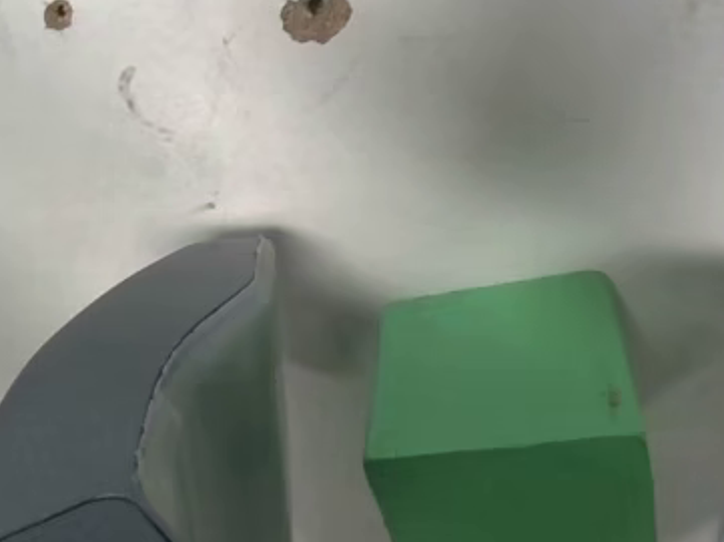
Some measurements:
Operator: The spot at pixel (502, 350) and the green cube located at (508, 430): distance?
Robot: around 1.8 cm
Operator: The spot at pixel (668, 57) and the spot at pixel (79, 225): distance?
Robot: around 10.3 cm
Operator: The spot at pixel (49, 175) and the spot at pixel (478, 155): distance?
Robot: around 7.7 cm
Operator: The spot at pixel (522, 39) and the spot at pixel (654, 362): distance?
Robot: around 6.8 cm
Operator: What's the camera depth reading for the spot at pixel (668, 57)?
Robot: around 12.1 cm
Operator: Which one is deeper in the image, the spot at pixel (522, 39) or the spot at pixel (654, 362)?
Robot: the spot at pixel (654, 362)
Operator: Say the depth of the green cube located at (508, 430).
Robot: around 11.2 cm
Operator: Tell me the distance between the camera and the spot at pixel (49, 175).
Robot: around 14.0 cm
